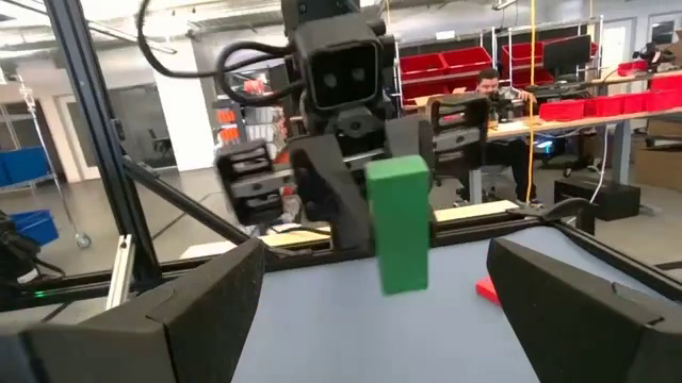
> need to line the fingers up with the block, which way, left or right?
Right!
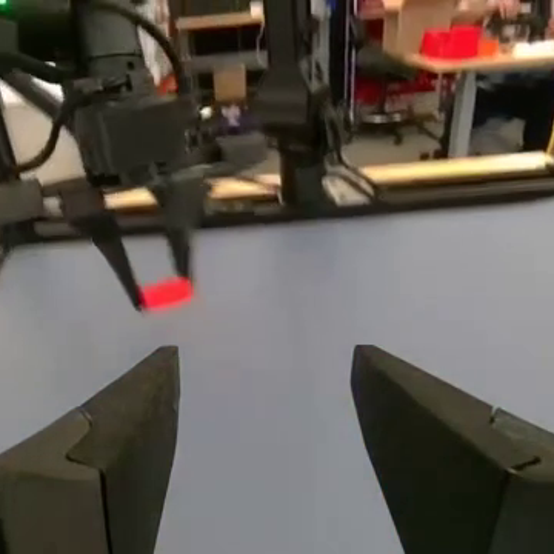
> need to line the fingers up with the block at column 166, row 293, which way, left or right?
Left!
